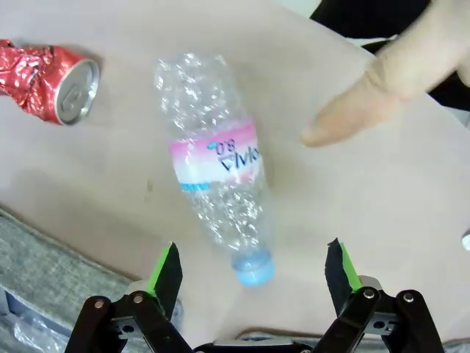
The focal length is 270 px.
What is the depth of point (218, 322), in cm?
25.4
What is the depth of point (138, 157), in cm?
20.2
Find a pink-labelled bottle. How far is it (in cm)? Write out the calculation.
Location: (217, 184)
Opposite edges: (177, 179), (261, 159)
Size in pixels = sqrt((261 - 177)^2 + (179 - 159)^2) = 86 px
Physical size ≈ 5.5 cm
Distance from the camera = focal length * physical size / size in pixels = 270 * 5.5 / 86 = 17.3 cm
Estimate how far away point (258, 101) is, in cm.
19.0
